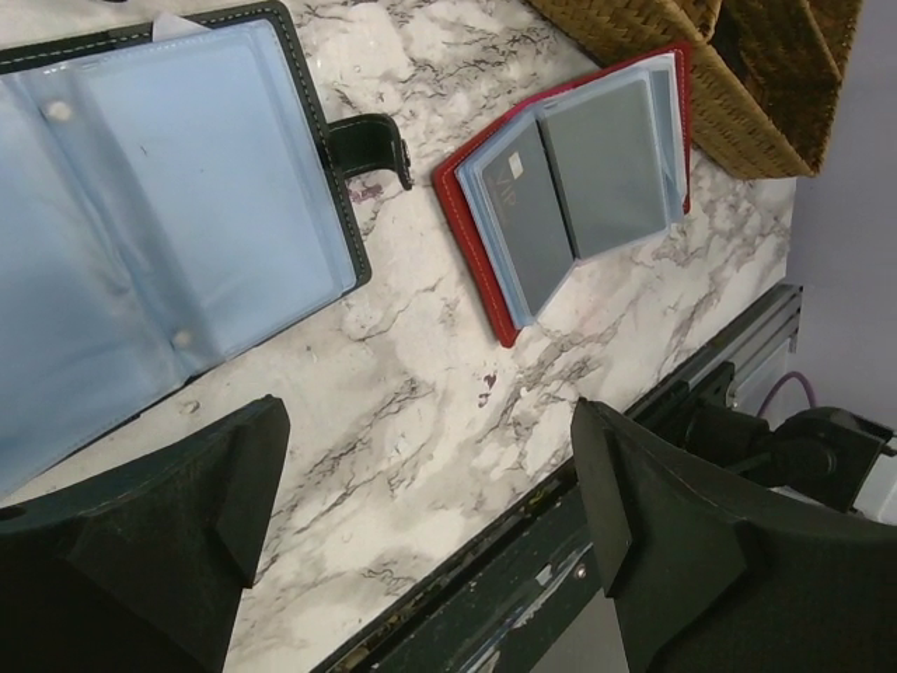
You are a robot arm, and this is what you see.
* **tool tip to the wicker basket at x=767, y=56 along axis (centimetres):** 35.9
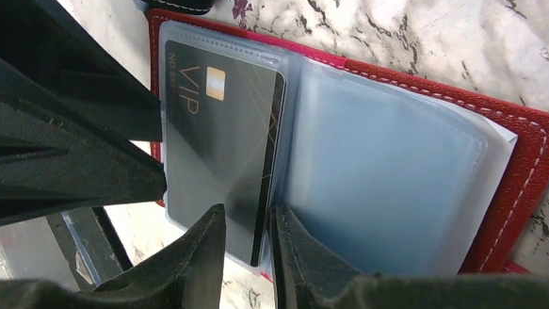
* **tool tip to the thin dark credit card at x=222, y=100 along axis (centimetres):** 2.4
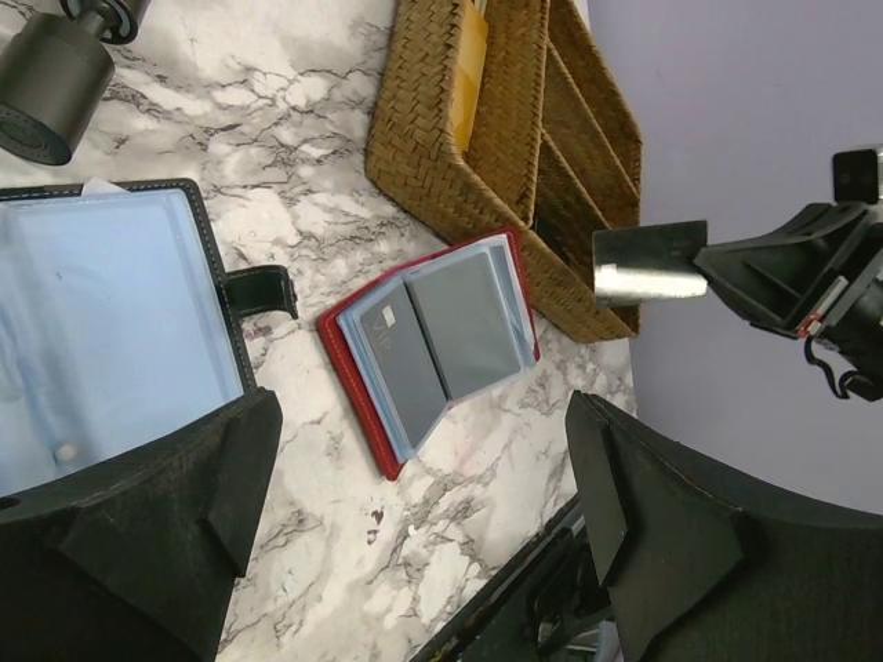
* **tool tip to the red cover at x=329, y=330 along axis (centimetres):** 10.0
